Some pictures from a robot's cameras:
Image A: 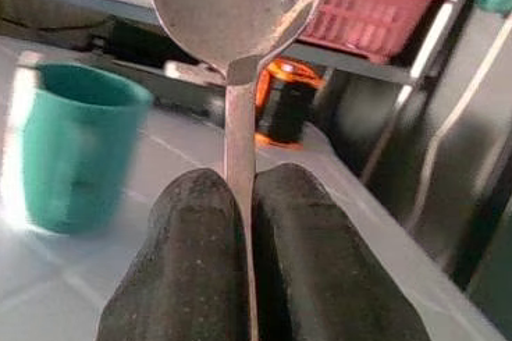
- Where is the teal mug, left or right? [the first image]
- Left
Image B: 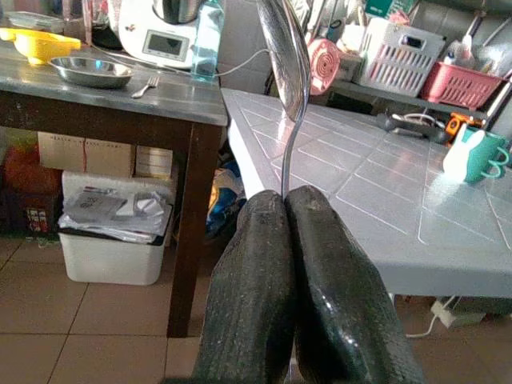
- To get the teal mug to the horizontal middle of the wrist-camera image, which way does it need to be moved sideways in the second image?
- Left
